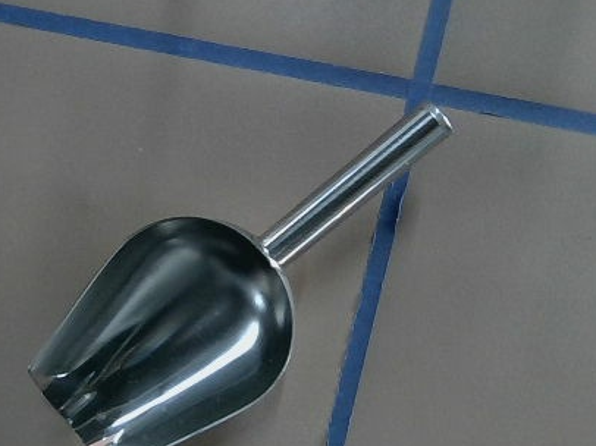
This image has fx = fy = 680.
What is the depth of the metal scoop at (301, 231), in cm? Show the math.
True size ≈ 23.6 cm
Opposite edges: (68, 420), (443, 116)
Apparent size = √((443 - 68)² + (420 - 116)²) = 483 px
Depth = focal length · true size / apparent size = 680 · 23.6 / 483 = 33.2 cm
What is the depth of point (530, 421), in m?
0.340
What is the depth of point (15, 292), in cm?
37.1
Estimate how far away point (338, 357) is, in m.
0.351
